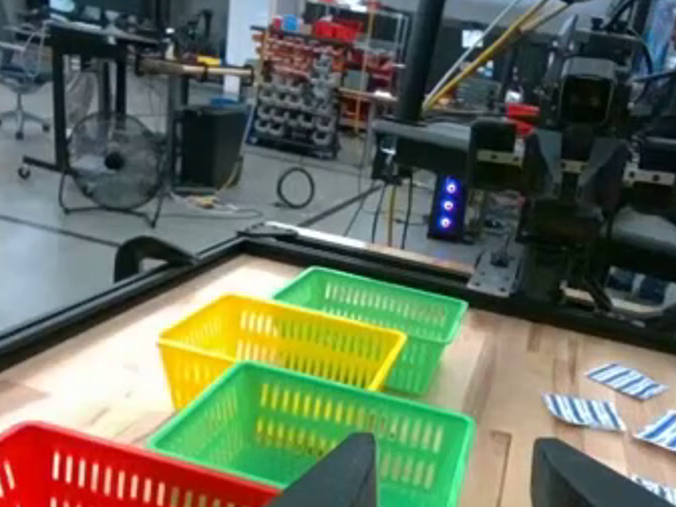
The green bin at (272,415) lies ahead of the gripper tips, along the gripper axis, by 11 inches.
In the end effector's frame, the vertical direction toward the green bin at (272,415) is down.
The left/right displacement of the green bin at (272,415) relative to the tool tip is 4 inches left.
